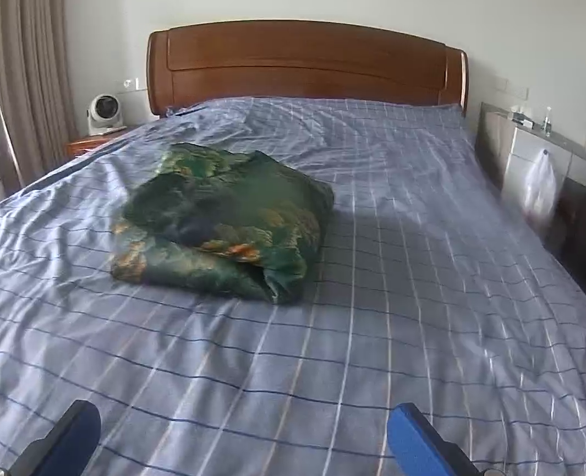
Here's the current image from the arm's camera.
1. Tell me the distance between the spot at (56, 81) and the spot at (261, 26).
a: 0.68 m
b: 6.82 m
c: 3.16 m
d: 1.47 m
d
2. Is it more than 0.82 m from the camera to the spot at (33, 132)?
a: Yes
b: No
a
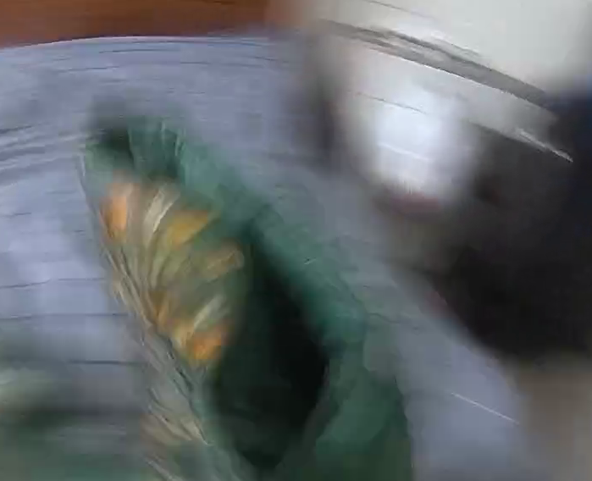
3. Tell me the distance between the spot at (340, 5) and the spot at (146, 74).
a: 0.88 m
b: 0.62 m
a
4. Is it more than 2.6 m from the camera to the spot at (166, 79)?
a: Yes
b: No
b
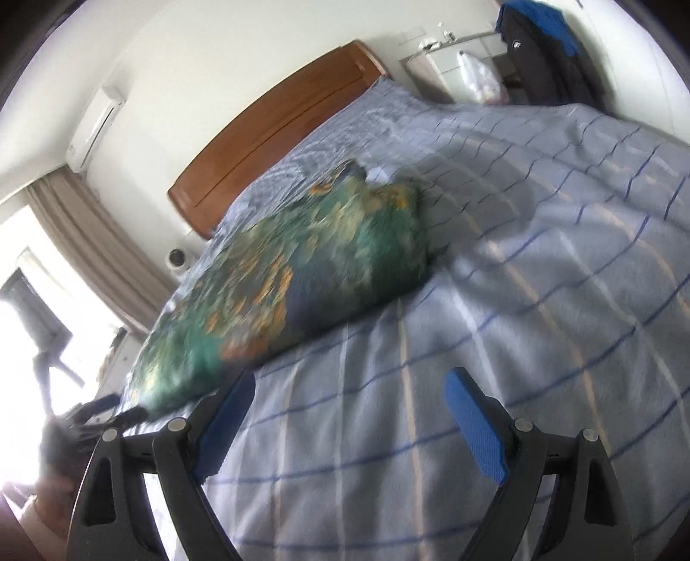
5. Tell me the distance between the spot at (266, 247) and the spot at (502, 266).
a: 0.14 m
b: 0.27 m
b
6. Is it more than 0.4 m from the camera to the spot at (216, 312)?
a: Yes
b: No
b
